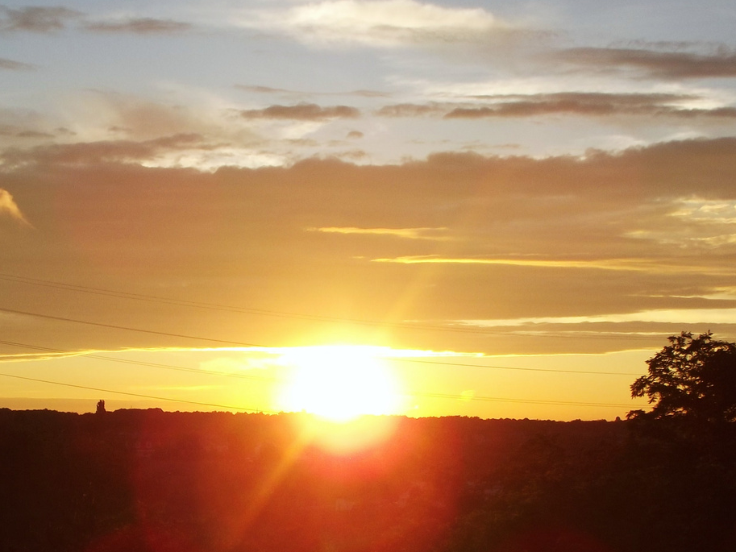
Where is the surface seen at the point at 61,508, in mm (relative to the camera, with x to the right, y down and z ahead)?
(-13582, 10328, 42709)

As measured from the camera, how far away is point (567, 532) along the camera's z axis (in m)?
31.0

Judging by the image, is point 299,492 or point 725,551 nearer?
point 725,551

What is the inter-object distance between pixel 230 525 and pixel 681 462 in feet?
66.2

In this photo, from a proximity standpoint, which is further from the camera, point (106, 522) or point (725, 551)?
point (106, 522)

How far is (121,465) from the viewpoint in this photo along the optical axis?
49050 millimetres

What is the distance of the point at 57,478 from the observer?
47.2 meters

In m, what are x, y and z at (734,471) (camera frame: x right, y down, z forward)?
(10.82, 5.79, 29.53)

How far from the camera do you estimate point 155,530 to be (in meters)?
35.4

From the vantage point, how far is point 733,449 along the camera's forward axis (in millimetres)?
31506

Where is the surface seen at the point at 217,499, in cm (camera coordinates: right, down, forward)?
(-818, 1212, 5272)

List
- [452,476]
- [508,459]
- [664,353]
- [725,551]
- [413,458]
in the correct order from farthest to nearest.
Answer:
[413,458]
[452,476]
[508,459]
[664,353]
[725,551]

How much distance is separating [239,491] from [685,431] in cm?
3006

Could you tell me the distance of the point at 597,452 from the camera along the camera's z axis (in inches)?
1408

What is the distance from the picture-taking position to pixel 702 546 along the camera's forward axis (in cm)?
2796

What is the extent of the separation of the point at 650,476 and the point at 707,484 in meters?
2.17

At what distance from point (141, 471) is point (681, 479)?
3291cm

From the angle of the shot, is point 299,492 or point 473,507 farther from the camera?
point 299,492

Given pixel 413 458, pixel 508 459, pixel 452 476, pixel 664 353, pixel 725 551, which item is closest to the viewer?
pixel 725 551

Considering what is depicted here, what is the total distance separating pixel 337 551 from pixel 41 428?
27.3 metres

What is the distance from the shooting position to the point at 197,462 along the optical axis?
2621 inches

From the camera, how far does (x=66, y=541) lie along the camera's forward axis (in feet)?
117

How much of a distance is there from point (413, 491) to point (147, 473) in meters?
16.3
